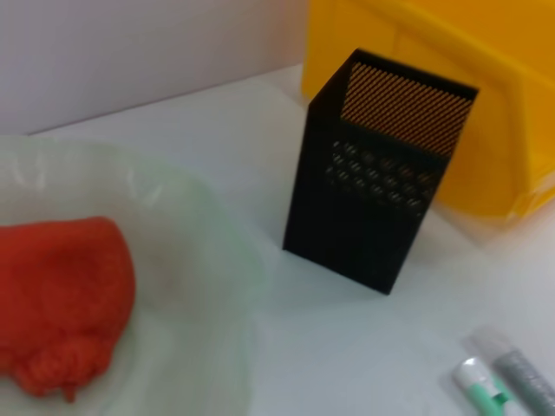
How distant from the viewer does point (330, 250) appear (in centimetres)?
31.0

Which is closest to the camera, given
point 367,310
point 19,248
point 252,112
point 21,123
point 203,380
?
point 19,248

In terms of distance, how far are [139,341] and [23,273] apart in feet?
0.236

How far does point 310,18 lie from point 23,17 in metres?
0.196

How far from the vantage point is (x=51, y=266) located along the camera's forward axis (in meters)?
0.234

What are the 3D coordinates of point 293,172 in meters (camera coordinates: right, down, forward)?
(0.016, -0.028, 0.383)

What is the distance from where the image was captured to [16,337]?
0.737ft

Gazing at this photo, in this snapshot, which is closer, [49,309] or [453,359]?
[49,309]

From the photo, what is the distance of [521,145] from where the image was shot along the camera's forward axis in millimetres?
299

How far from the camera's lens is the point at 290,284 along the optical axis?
0.312 meters

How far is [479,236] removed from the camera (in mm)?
359

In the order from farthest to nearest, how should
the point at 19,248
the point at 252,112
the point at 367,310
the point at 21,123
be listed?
the point at 252,112, the point at 21,123, the point at 367,310, the point at 19,248

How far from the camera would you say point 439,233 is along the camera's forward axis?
1.169 feet

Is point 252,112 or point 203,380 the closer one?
point 203,380

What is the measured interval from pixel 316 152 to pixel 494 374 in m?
0.152

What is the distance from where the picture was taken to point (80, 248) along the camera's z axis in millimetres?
238

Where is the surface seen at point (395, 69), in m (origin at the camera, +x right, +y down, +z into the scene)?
(0.069, -0.079, 0.297)

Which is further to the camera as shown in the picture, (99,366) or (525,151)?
(525,151)

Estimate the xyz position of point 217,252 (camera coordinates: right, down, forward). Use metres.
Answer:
(-0.028, 0.021, 0.269)

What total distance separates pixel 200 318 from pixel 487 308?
17.0 centimetres

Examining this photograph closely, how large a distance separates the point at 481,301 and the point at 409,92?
132 mm

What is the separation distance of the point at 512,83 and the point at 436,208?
111 mm

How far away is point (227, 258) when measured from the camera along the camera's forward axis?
0.266m
